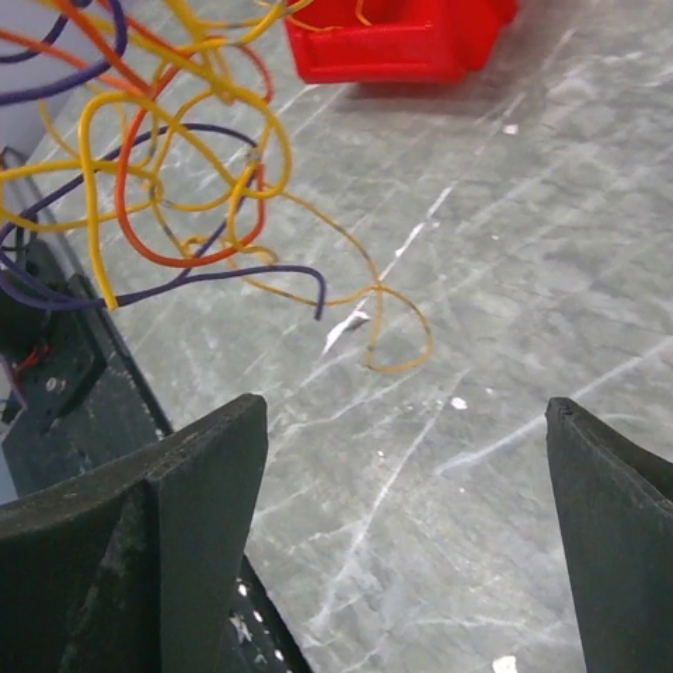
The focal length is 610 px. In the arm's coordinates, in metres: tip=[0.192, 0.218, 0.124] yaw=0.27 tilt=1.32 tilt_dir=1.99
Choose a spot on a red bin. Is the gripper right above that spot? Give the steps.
Red bin: pixel (426, 41)
Spot straight below the gripper: (563, 481)
Offset right in the picture ≈ -0.035 m
Offset up in the picture ≈ 0.213 m
Picture right, in the arm's axes = (cos(yaw), sin(yaw)) = (cos(0.27), sin(0.27)) = (0.964, 0.267)
Picture up, in the arm's axes = (-sin(yaw), cos(yaw)) = (-0.267, 0.964)
Move = offset right × picture right + offset up × picture up = -0.035 × (0.964, 0.267) + 0.213 × (-0.267, 0.964) = (-0.091, 0.196) m
Target = tip + move = (0.192, 0.218) + (-0.091, 0.196) = (0.101, 0.414) m
Length of the move = √((-0.091)² + 0.196²) = 0.216 m
Lined up (within 0.02 m)? 0.216 ≥ 0.02, so no
